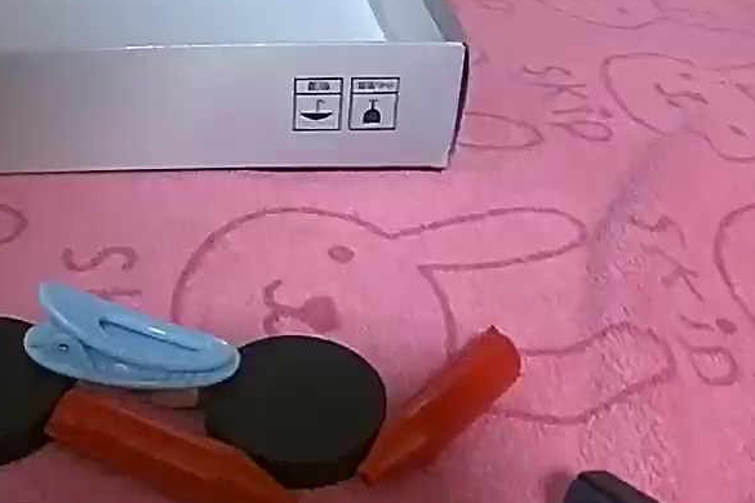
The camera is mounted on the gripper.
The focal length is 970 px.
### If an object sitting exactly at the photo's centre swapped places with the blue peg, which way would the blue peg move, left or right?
Right.

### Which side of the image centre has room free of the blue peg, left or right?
Right.

